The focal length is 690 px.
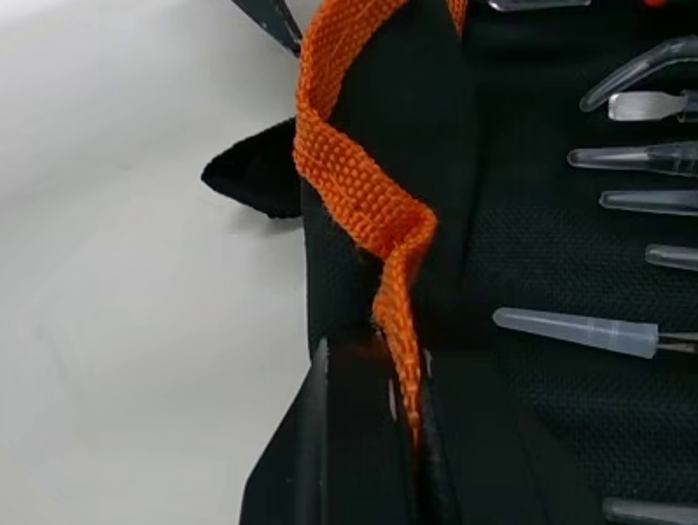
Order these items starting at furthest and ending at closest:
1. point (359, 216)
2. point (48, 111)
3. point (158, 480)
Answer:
1. point (48, 111)
2. point (158, 480)
3. point (359, 216)

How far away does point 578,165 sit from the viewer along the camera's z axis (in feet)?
0.441

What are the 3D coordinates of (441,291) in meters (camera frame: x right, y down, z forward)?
(0.015, 0.005, 0.115)

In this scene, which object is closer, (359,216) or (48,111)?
(359,216)

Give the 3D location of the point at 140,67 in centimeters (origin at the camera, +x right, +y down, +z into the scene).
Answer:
(-5.5, -5.2, 18.2)

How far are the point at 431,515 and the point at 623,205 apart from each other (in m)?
0.084

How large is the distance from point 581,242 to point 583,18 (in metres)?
0.057

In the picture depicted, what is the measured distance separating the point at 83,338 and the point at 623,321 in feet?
0.327

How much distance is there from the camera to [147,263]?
0.142 metres

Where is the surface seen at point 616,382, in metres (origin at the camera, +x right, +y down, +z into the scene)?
(0.042, 0.019, 0.109)

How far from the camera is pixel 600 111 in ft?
0.464

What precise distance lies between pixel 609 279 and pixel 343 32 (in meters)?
0.061

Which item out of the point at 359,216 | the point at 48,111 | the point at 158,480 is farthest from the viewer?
the point at 48,111

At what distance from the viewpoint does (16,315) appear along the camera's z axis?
0.139 meters

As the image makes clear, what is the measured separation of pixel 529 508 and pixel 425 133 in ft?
0.239

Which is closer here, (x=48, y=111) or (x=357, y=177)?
(x=357, y=177)

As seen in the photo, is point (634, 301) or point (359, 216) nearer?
point (359, 216)

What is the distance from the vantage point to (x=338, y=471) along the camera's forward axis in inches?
2.45

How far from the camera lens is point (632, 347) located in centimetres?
11.1

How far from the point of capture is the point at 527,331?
11.6 centimetres

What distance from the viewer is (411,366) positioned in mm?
76

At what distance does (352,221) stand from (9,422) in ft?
0.259

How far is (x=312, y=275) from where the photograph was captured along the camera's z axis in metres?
0.103
